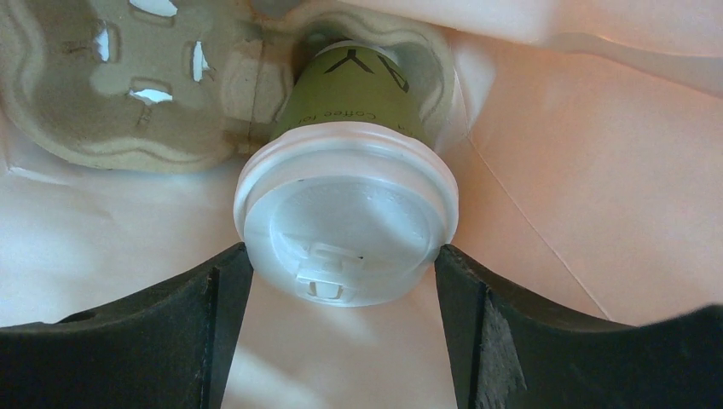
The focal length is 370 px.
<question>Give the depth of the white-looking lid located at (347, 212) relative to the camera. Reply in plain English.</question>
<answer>About 12.2 cm.</answer>
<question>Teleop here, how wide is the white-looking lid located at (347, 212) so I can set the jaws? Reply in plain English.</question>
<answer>Close to 7.8 cm.</answer>
